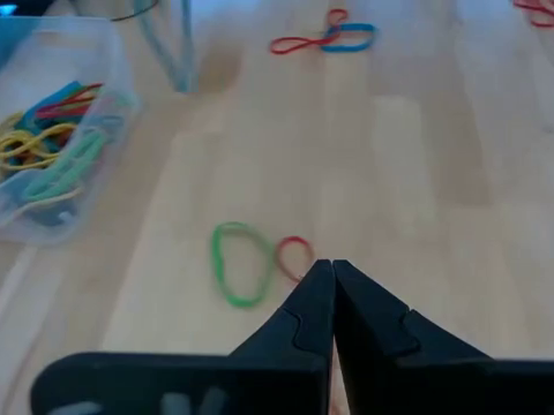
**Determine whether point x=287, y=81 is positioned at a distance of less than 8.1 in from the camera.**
no

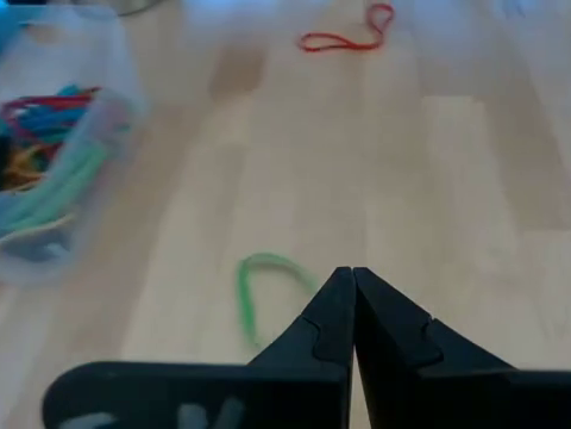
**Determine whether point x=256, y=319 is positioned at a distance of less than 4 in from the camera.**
no

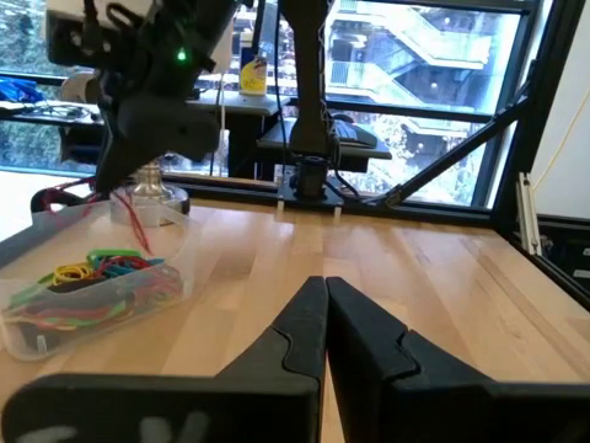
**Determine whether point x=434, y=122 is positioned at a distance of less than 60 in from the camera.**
no

